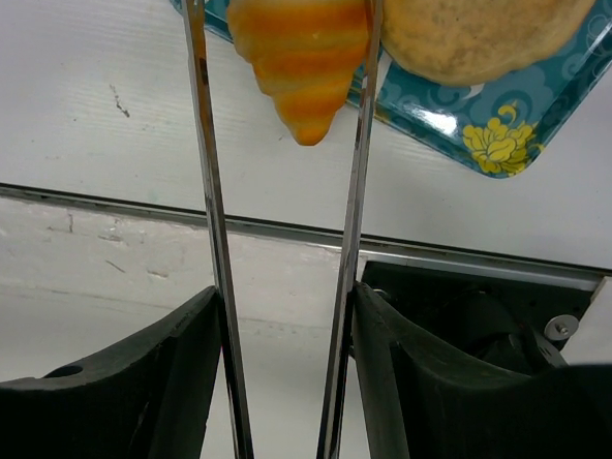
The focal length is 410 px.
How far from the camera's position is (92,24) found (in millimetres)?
258

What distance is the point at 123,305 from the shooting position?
1.209 feet

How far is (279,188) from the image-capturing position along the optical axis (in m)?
0.310

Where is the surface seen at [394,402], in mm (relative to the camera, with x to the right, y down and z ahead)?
(16, 31, 73)

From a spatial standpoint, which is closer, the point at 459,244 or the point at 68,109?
the point at 68,109

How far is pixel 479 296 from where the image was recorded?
0.333 m

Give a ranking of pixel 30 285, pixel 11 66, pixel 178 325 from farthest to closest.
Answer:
pixel 30 285
pixel 11 66
pixel 178 325

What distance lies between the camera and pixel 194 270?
13.55 inches

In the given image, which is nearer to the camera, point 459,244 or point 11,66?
point 11,66

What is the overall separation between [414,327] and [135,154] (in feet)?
0.854

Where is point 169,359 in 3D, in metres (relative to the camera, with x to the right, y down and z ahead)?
(-0.028, 0.027, 0.084)

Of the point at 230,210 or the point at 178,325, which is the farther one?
the point at 230,210

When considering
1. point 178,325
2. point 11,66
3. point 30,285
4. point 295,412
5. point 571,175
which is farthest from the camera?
point 295,412

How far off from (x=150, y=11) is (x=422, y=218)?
0.776 feet

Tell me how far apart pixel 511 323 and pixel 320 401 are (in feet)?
0.728

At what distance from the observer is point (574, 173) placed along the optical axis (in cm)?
30.2

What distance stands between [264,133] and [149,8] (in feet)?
0.340

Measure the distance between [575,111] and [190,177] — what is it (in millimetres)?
275

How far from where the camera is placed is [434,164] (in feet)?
0.984

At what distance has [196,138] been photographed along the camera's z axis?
29.2 cm

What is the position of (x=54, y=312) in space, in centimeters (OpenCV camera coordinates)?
(-23.6, 7.8, 37.6)

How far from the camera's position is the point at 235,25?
21.6cm

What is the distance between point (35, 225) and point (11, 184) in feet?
0.118
